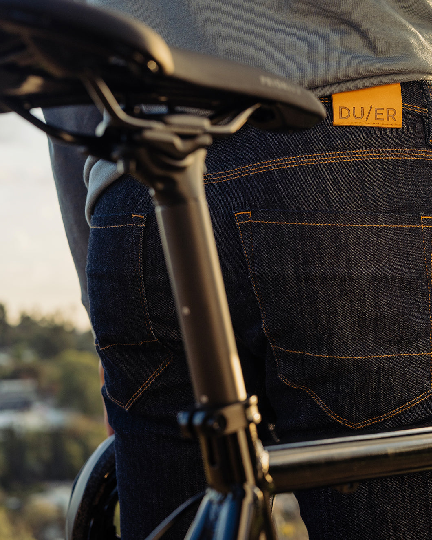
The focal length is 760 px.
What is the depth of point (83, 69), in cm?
42.4
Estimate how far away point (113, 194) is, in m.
0.671
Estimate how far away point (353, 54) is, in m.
0.624
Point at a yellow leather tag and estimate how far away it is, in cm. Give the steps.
Position in the image: (369, 107)
Opposite edges: (333, 110), (401, 104)
Size in the image = √((401 - 333)² + (110 - 104)²) = 68 px
True size ≈ 5.7 cm
Depth = focal length × true size / size in the image = 760 × 5.7 / 68 = 63.7 cm
